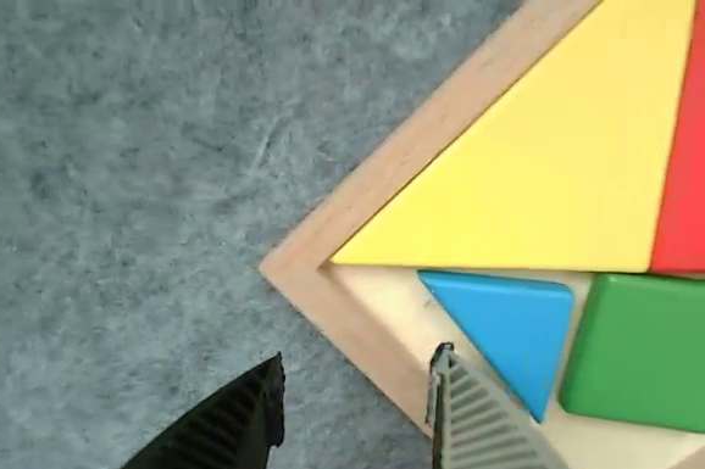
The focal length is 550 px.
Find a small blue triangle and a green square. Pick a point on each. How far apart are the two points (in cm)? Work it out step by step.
Small blue triangle: at (514, 319), depth ≈ 12.6 cm
Green square: at (636, 368), depth ≈ 12.6 cm
Gap across the image ≈ 3.0 cm
Depth gap = 12.6 - 12.6 = 0.0 cm
Total distance = √(gap across the image² + depth gap²) = √(3.0² + 0.0²) = 3.0 cm
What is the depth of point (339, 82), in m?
0.12
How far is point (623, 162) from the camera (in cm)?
11.3
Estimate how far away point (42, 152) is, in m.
0.13
